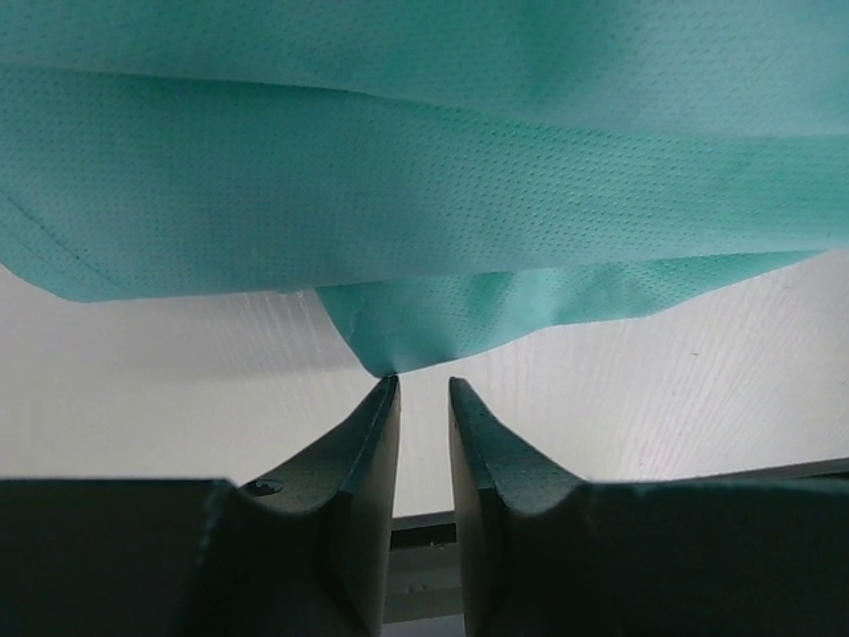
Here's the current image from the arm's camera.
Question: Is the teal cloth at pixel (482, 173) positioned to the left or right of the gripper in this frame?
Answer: Right.

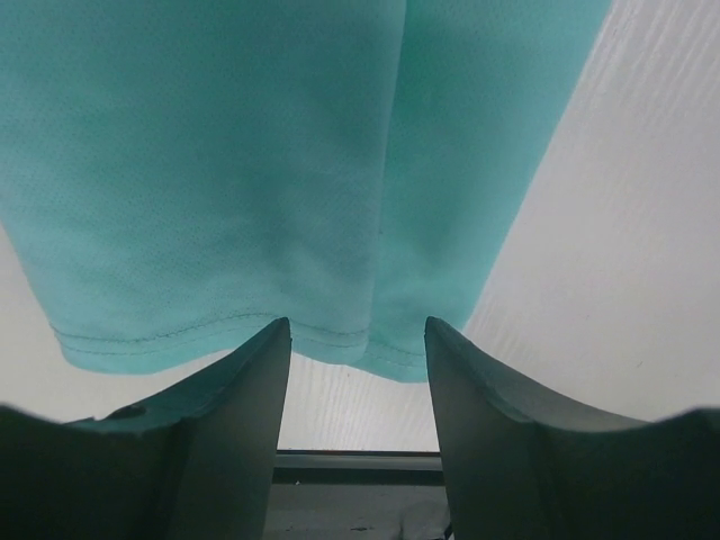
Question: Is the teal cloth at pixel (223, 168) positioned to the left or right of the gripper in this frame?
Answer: Left.

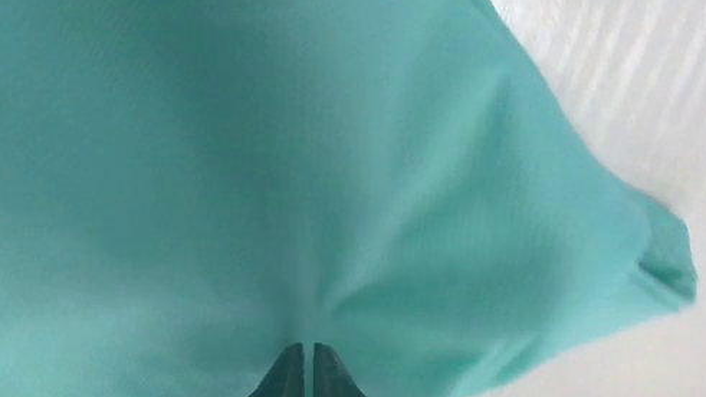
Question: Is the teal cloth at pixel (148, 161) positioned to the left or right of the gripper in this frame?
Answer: Left.

